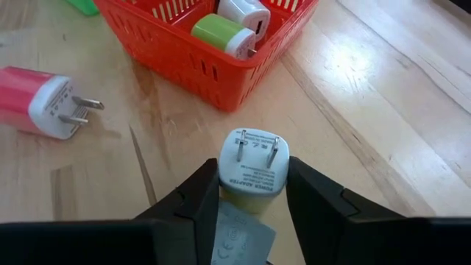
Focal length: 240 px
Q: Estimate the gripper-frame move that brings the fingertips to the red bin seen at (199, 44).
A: 2.8 cm to the left, 5.5 cm up, 2.3 cm forward
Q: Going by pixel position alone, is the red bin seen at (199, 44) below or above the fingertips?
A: above
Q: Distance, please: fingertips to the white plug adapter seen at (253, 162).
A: ~1.0 cm
